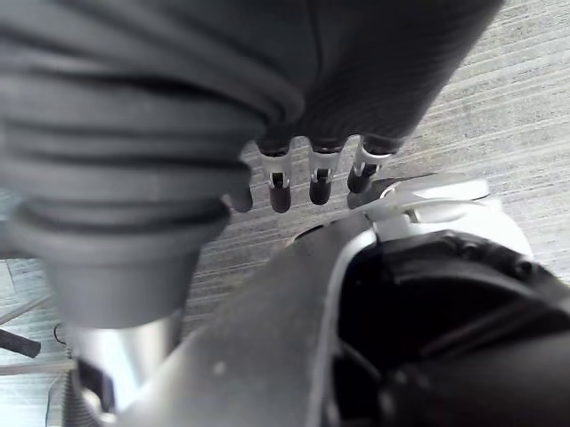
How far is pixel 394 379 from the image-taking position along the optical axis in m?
0.078

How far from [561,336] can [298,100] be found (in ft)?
0.292

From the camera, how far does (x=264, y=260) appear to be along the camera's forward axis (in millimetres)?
668

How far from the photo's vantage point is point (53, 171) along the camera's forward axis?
3.5 centimetres

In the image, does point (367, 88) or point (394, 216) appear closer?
point (367, 88)

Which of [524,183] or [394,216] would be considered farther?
[524,183]

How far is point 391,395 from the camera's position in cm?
7.3

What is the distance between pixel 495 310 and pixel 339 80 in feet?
0.266

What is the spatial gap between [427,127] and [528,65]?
0.187 metres

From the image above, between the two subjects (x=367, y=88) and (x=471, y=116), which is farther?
(x=471, y=116)

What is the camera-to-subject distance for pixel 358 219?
0.141m

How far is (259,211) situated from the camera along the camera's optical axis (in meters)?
0.647

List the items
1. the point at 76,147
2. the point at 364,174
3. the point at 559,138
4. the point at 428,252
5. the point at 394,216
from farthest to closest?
the point at 559,138 > the point at 364,174 > the point at 394,216 > the point at 428,252 > the point at 76,147

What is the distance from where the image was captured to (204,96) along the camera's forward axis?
45 mm

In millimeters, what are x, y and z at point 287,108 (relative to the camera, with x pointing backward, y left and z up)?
(-69, -3, 30)

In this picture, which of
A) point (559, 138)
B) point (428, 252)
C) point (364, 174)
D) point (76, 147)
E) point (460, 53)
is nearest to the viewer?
point (76, 147)

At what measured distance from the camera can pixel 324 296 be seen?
7.0 cm

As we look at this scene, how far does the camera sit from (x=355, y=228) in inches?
5.13

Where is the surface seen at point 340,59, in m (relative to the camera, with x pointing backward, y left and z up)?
(-0.057, -0.013, 0.035)

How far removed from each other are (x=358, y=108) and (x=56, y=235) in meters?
0.091

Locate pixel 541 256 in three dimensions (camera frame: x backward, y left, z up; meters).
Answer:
(-0.506, -0.503, -0.062)

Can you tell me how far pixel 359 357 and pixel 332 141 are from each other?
9.8 cm
